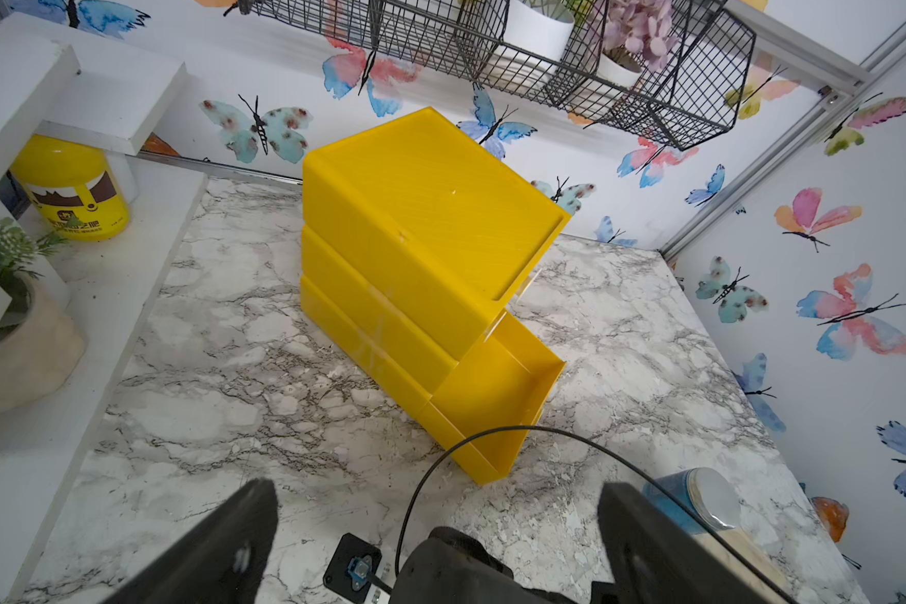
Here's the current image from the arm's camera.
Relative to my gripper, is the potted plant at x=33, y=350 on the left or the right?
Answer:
left
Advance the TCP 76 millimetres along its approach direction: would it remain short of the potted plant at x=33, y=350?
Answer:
yes
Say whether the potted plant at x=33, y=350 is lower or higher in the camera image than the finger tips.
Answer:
higher
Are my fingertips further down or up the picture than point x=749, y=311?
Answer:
down
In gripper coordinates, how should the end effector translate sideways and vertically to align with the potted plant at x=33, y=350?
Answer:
333 millimetres to the left / 74 millimetres down
